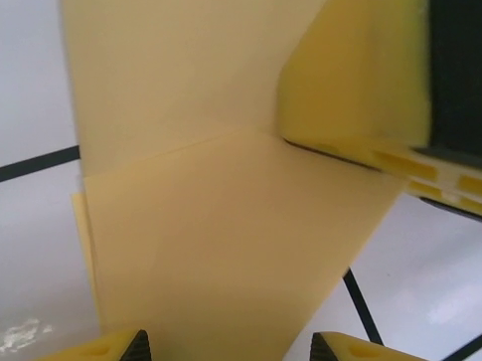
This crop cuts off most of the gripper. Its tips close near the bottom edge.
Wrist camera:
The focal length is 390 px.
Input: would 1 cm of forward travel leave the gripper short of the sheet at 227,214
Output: Yes
